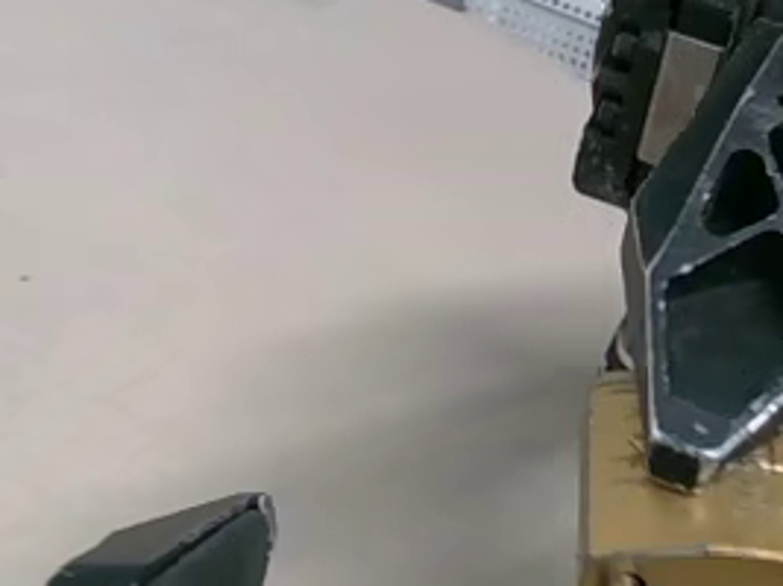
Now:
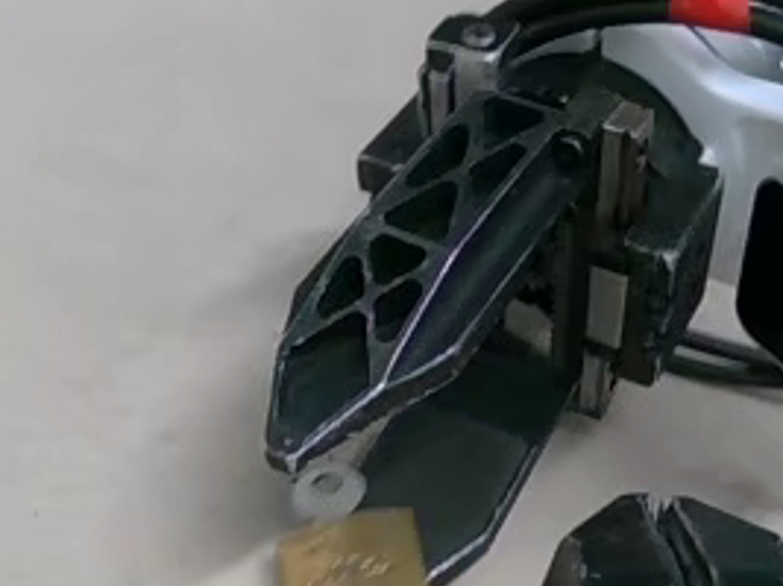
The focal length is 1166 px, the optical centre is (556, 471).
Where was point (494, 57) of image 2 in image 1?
moved
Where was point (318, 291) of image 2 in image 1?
moved
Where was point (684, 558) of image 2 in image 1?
on the gripper
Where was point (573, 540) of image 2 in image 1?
on the gripper
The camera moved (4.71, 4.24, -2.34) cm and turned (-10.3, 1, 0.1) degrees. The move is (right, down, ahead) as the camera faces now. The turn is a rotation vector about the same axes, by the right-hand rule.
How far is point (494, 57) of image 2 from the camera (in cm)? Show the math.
Same point in image 1: it moved, so can't triangulate
Depth ≈ 20.6 cm
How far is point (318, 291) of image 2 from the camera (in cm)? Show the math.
Same point in image 1: it moved, so can't triangulate
Depth ≈ 18.5 cm
